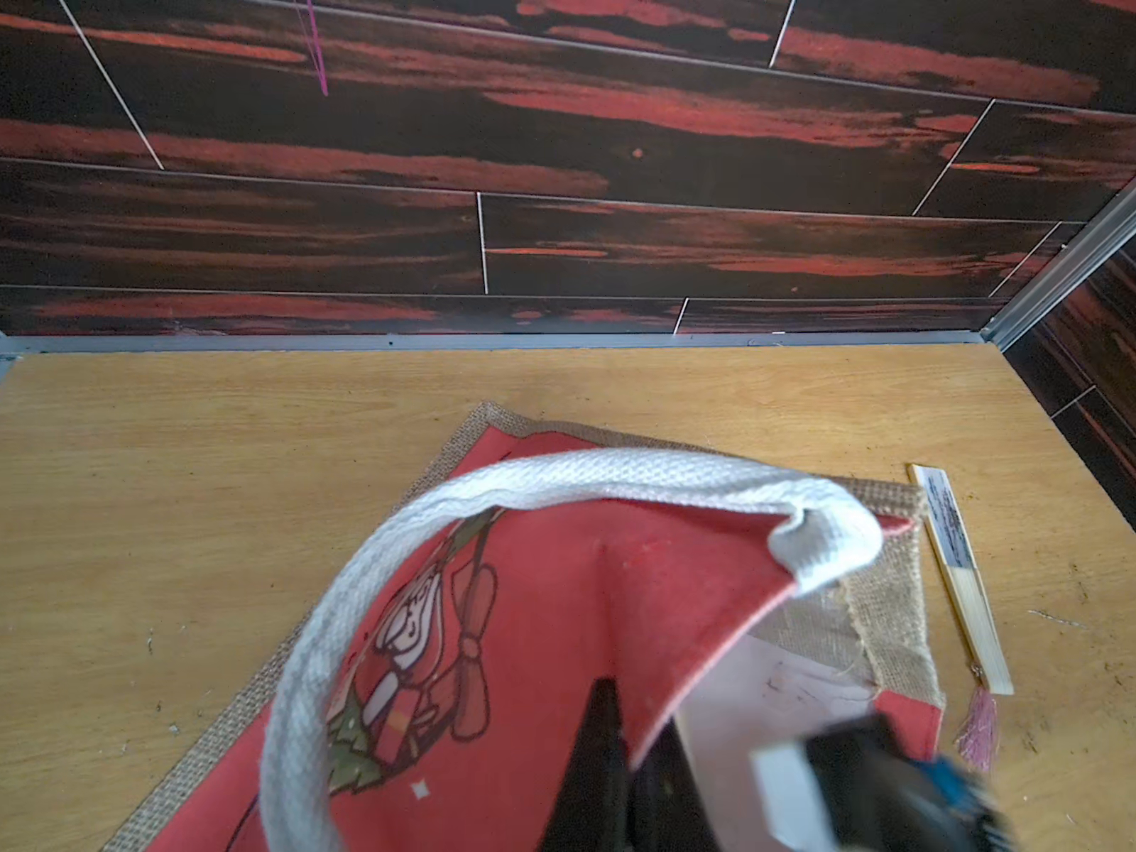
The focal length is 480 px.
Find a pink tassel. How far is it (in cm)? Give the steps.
Location: (978, 738)
Opposite edges: (968, 764), (994, 698)
Apparent size = √((994 − 968)² + (764 − 698)²) = 71 px
Real size ≈ 5.8 cm
Distance = focal length × real size ÷ apparent size = 480 × 5.8 ÷ 71 = 39.2 cm
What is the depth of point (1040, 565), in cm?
48.4
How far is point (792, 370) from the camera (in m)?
0.57
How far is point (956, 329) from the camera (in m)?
0.68
